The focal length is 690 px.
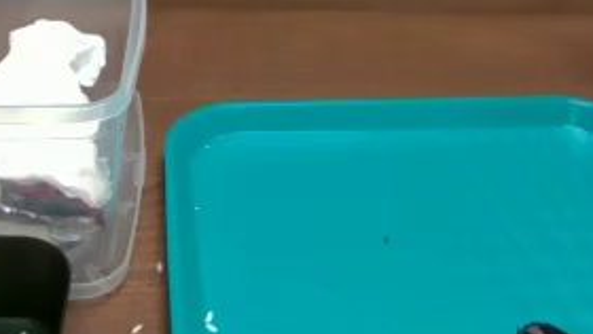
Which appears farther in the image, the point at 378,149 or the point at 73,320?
the point at 378,149

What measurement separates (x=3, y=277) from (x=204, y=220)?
11.4 centimetres

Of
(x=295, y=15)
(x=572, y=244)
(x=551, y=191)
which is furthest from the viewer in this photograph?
(x=295, y=15)

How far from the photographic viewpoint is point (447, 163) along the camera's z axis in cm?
43.0

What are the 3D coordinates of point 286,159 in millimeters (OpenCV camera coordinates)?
(-7, -5, 417)

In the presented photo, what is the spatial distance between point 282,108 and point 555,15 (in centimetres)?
32.6

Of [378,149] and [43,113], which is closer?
[43,113]

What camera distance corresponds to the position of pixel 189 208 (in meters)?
0.366

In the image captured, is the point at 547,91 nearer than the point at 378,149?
No

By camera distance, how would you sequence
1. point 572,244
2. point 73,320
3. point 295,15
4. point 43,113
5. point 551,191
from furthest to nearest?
point 295,15 > point 551,191 > point 572,244 > point 73,320 > point 43,113

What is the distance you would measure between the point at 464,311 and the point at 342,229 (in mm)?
72

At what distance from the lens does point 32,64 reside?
38.1cm

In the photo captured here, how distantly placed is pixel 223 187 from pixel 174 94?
0.108m

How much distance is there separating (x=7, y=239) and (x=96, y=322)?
6.0 cm

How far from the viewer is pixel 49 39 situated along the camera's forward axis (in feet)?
1.271

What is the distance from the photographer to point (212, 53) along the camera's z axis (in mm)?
525

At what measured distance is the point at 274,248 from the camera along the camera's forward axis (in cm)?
35.4

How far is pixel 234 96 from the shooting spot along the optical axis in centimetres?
47.6

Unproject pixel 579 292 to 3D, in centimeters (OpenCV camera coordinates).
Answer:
(12.9, 5.8, 35.4)

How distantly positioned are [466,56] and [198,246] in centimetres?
30.5

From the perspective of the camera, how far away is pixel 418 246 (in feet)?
1.203

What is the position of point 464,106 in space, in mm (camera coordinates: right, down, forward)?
(105, -40, 464)

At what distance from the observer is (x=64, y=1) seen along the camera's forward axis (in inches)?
15.43
